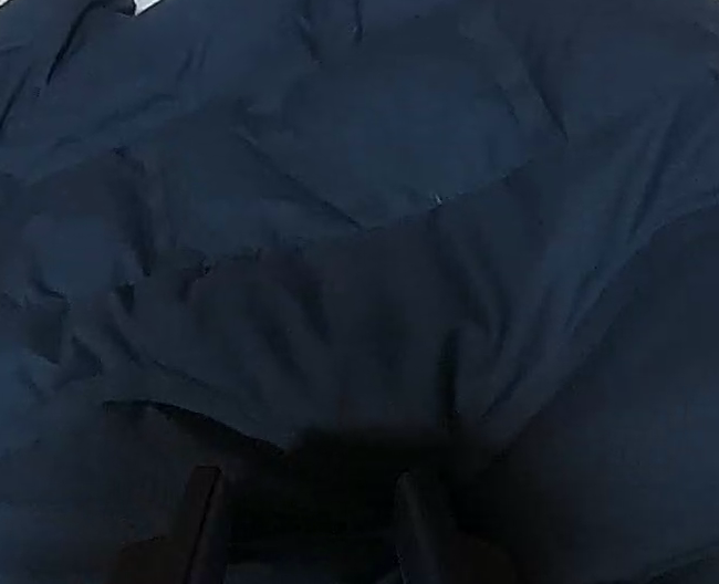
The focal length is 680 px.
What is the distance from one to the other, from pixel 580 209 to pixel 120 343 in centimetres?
10.4

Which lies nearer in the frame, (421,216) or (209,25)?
(421,216)

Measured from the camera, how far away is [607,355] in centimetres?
11.2

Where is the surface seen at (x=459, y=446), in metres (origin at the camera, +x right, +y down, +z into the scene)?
(0.018, 0.028, 0.119)

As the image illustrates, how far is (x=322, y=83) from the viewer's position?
6.81 inches

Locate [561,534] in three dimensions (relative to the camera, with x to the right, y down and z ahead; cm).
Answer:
(3.3, 3.9, 10.3)

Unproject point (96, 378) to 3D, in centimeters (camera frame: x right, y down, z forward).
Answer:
(-5.9, 2.0, 14.6)

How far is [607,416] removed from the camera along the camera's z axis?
106 mm

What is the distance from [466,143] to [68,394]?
0.106m

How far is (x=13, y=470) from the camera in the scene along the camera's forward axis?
0.459ft

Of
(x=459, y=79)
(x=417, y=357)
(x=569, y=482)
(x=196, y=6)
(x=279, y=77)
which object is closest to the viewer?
(x=569, y=482)

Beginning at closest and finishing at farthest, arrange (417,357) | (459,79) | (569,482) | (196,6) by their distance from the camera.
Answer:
1. (569,482)
2. (417,357)
3. (459,79)
4. (196,6)

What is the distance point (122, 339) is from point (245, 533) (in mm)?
54

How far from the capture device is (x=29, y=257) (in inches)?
6.83

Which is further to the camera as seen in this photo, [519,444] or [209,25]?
[209,25]

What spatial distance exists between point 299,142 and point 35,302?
8.1 cm

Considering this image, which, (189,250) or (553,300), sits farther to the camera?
(189,250)

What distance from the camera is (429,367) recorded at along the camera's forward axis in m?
0.125

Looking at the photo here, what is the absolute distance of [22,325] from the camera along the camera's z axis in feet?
0.520

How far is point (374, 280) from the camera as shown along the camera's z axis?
0.138m

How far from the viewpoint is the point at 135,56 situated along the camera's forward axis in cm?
21.3

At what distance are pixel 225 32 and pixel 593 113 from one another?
12.3cm

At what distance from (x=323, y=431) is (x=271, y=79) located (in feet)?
0.348
